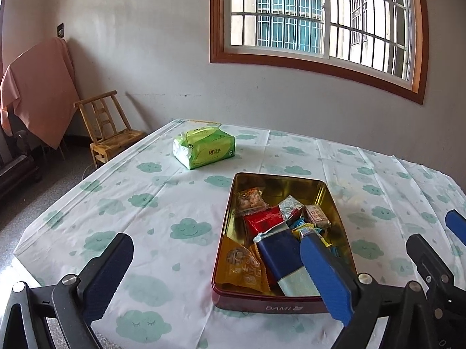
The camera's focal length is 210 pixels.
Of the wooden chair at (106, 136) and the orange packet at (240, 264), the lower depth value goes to the orange packet.
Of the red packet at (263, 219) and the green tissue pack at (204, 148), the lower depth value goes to the red packet.
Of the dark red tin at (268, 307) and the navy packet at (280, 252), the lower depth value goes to the dark red tin.
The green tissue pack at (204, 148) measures 3.8 inches across.
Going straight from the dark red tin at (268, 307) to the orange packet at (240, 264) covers 2.5 inches.
